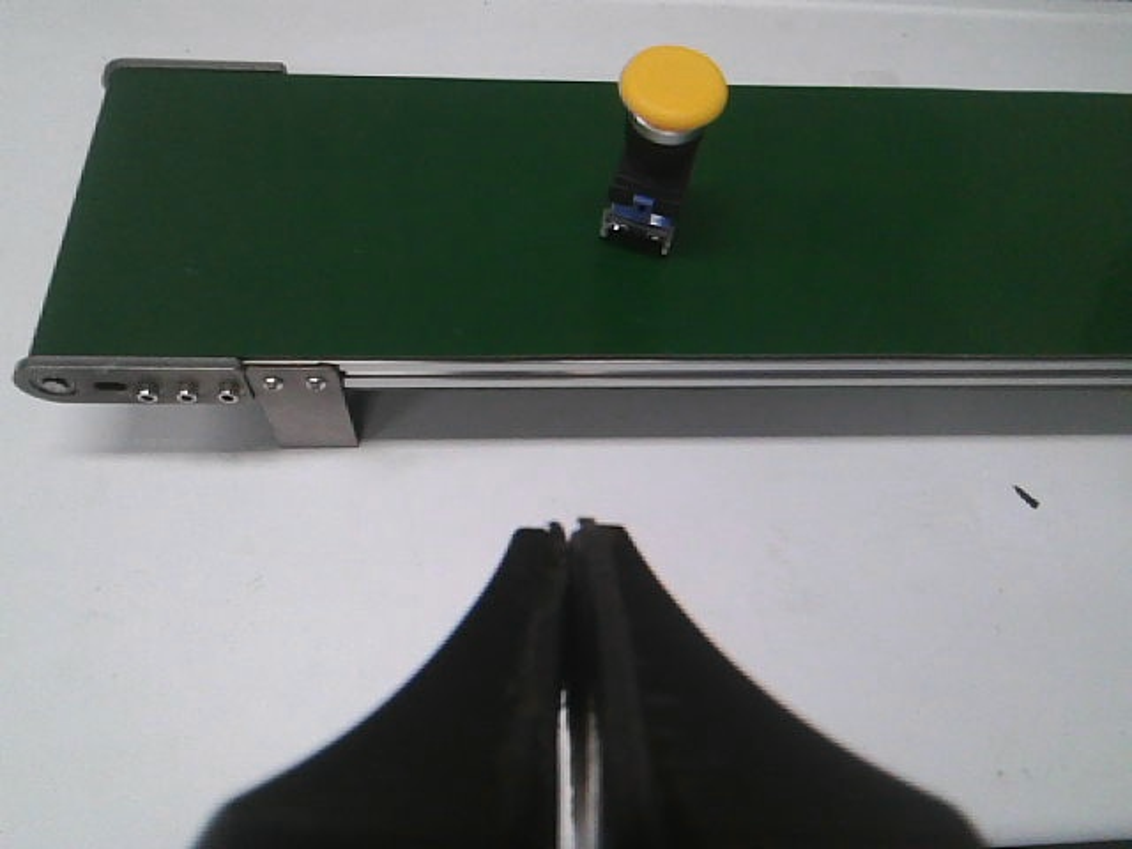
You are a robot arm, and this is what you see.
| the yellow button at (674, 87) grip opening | 3.7 cm. |
